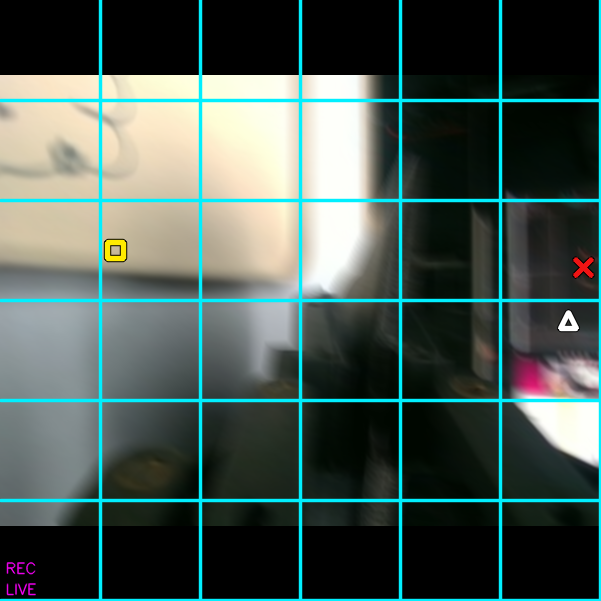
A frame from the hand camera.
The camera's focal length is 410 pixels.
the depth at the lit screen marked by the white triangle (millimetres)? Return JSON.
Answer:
{"result_mm": 1422}
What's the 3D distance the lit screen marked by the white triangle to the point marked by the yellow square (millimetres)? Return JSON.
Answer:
{"result_mm": 1627}
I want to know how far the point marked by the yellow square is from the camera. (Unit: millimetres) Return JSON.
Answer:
{"result_mm": 170}
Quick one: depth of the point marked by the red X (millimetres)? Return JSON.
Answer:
{"result_mm": 1418}
